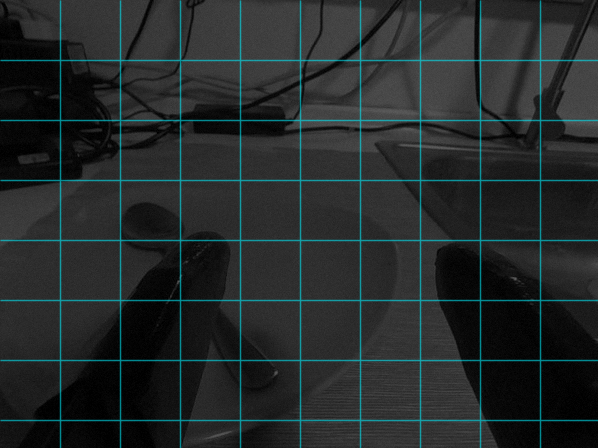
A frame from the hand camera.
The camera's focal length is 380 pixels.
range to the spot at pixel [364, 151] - 52.6 cm
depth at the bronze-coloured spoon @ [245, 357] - 17.3 cm
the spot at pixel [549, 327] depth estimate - 6.3 cm
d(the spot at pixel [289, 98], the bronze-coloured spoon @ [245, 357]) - 48.1 cm
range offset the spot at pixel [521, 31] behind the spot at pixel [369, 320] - 36.8 cm
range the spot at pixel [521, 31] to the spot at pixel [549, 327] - 66.6 cm
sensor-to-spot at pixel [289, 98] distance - 57.9 cm
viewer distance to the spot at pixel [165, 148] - 47.1 cm
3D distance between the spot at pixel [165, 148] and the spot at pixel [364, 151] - 26.5 cm
